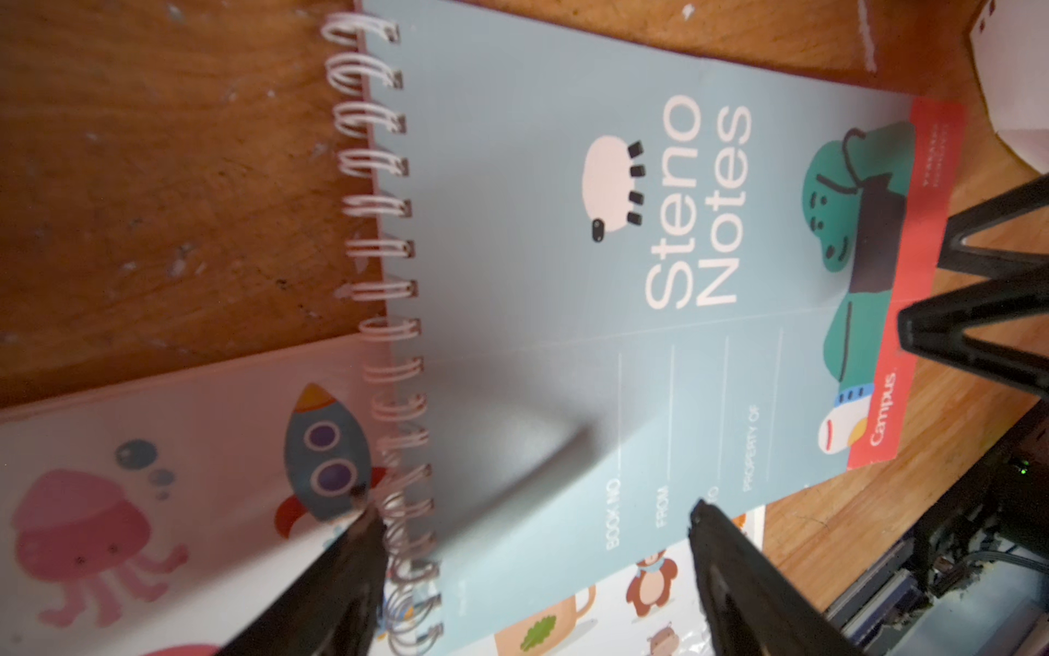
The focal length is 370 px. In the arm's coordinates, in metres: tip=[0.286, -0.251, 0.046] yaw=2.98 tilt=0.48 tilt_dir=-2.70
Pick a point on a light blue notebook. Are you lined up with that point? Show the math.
Light blue notebook: pixel (672, 217)
Spot straight below the gripper: (505, 488)
Offset right in the image ≈ 0.055 m
Offset up in the image ≈ 0.075 m
Image right, in the arm's axes = (cos(yaw), sin(yaw)) = (cos(2.98), sin(2.98)) = (-0.987, 0.161)
Image up, in the arm's axes = (-sin(yaw), cos(yaw)) = (-0.161, -0.987)
Move = offset right · image right + offset up · image up = 0.055 · (-0.987, 0.161) + 0.075 · (-0.161, -0.987) = (-0.066, -0.065) m
New position = tip + move = (0.286, -0.251) + (-0.066, -0.065) = (0.220, -0.316) m
Length of the move = √((-0.066)² + (-0.065)²) = 0.093 m
Lined up (within 0.02 m)? 0.093 ≥ 0.02, so no
